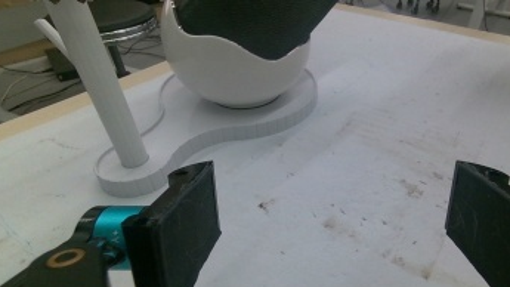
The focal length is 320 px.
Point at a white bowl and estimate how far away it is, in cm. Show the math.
Location: (240, 80)
Endpoints: (162, 42), (294, 82)
Span in pixels = √((294 − 162)² + (82 − 42)²) = 138 px
Physical span ≈ 11.7 cm
Distance from the camera = focal length × physical span / span in pixels = 320 × 11.7 / 138 = 27.1 cm
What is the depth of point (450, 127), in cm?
31.9
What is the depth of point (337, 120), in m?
0.325
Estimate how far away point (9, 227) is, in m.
0.218
